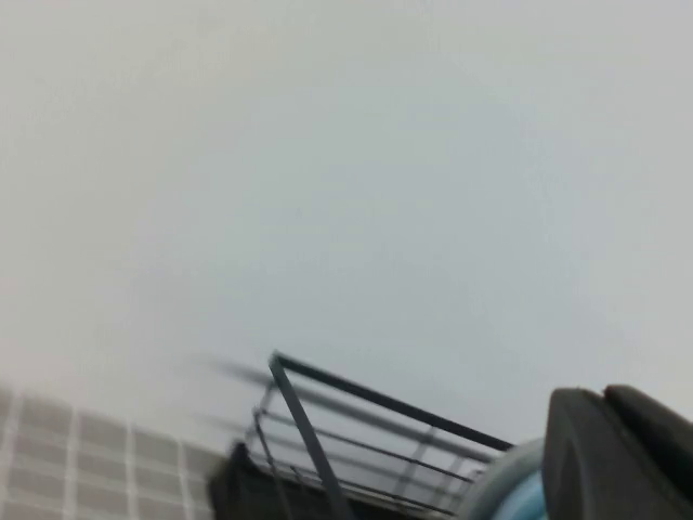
Judging by eye, the spot at (299, 442) is 65.4 cm from the camera.
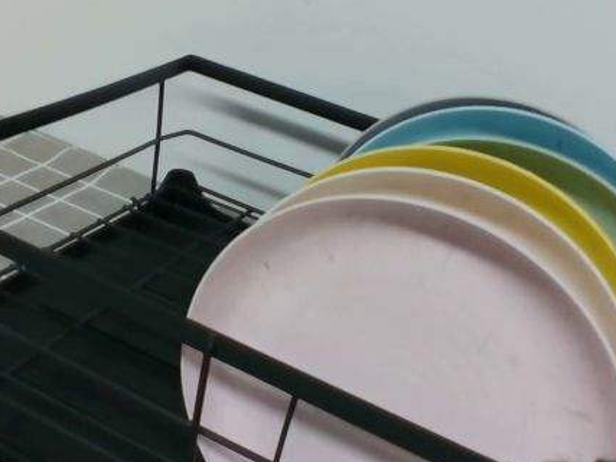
Judging by eye, the spot at (359, 425) is 30.6 cm from the camera.
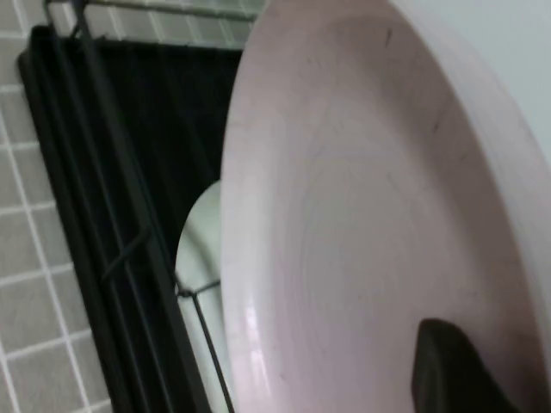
Judging by eye, the spot at (214, 317) is 32.8 cm from the camera.
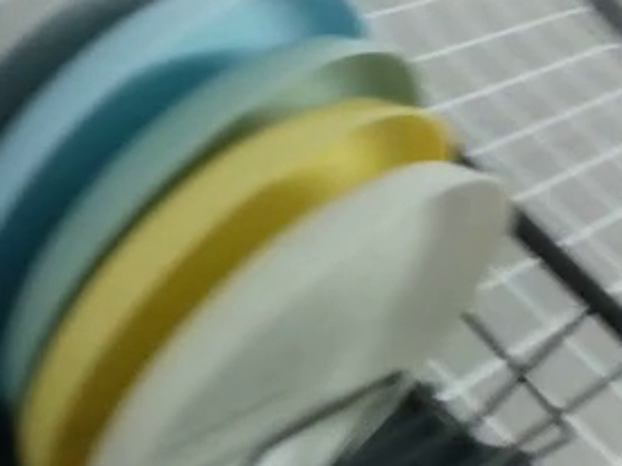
Judging by eye, the spot at (188, 197) is 38.3 cm from the camera.
